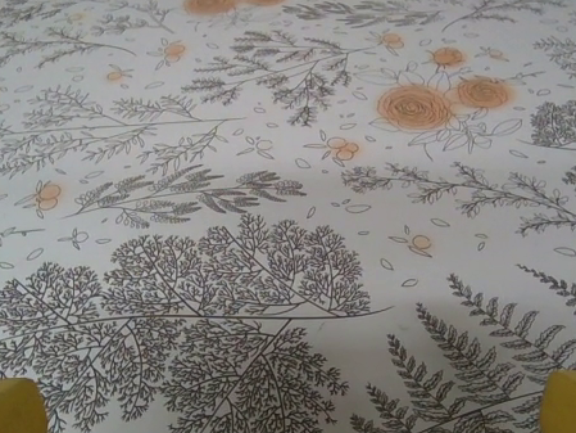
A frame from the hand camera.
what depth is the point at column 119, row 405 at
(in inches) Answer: 7 inches.
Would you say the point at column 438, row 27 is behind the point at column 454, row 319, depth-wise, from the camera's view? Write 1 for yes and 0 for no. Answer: 1
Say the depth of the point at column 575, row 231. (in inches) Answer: 8 inches.
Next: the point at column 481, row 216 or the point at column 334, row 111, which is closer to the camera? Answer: The point at column 481, row 216.
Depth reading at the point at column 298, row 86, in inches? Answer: 11 inches.
